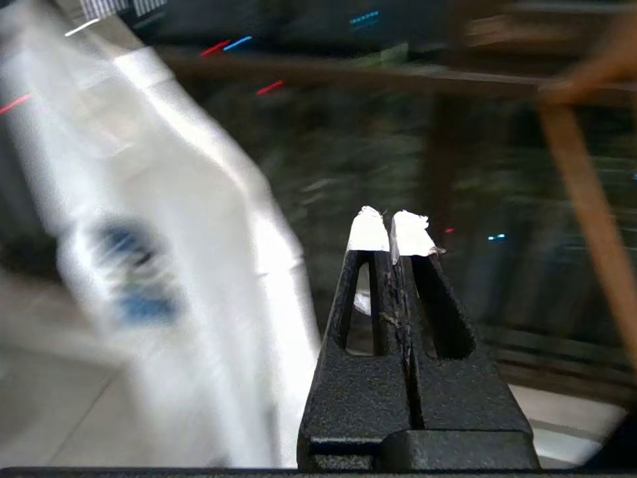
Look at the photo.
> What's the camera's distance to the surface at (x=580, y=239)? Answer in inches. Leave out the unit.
32.6
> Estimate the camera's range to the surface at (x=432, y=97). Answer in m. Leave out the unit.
0.739
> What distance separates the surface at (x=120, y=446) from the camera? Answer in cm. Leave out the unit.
135.0
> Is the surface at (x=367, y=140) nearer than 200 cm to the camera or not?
Yes
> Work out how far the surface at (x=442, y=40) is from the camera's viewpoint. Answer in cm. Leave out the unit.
68.3
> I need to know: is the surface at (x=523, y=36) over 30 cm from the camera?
Yes
